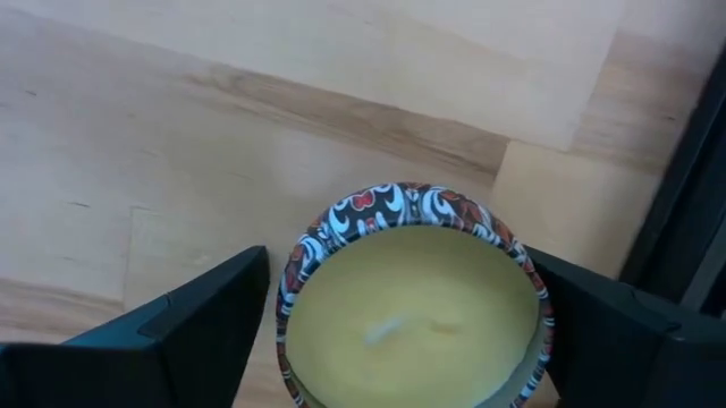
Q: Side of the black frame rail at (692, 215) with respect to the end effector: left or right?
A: Pretty sure it's right.
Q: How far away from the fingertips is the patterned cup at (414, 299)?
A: Distance is 3.0 cm.
